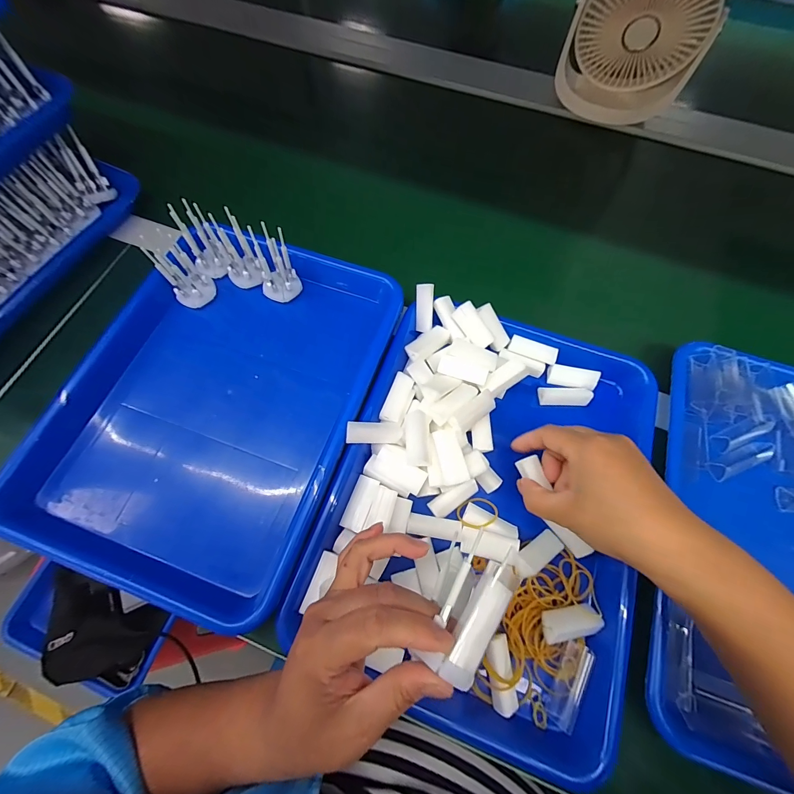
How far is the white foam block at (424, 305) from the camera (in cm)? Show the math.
Endpoints: (424, 283), (423, 333)
Physical size ≈ 5.0 cm
Size in pixels = √((424 − 423)² + (333 − 283)²) = 50 px
Focal length ≈ 350 px
Depth = focal length × physical size ÷ size in pixels = 350 × 5.0 ÷ 50 = 35.0 cm
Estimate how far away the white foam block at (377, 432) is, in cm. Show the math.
Endpoints: (346, 432), (403, 432)
Physical size ≈ 5.0 cm
Size in pixels = 403 − 346 = 57 px
Depth = focal length × physical size ÷ size in pixels = 350 × 5.0 ÷ 57 = 30.7 cm
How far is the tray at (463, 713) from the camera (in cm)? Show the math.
Endpoints: (599, 347), (441, 733)
Physical size ≈ 36.7 cm
Size in pixels = √((599 − 441)² + (733 − 347)²) = 417 px
Depth = focal length × physical size ÷ size in pixels = 350 × 36.7 ÷ 417 = 30.8 cm
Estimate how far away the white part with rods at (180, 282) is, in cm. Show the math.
Endpoints: (140, 249), (216, 289)
Physical size ≈ 8.6 cm
Size in pixels = √((216 − 140)² + (289 − 249)²) = 86 px
Depth = focal length × physical size ÷ size in pixels = 350 × 8.6 ÷ 86 = 35.0 cm
